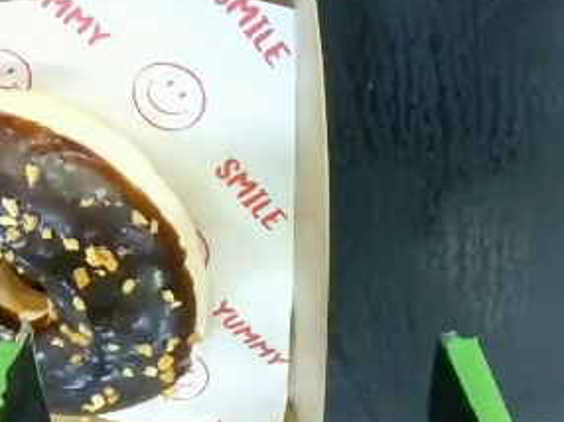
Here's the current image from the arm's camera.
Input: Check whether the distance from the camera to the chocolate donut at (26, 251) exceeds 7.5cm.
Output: yes
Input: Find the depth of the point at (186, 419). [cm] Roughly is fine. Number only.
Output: 20
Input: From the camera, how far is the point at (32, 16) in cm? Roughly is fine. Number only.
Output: 13
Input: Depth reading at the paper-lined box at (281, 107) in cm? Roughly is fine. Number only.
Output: 14
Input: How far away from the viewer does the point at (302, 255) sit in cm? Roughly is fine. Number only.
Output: 16
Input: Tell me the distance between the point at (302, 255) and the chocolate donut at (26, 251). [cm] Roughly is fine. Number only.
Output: 6
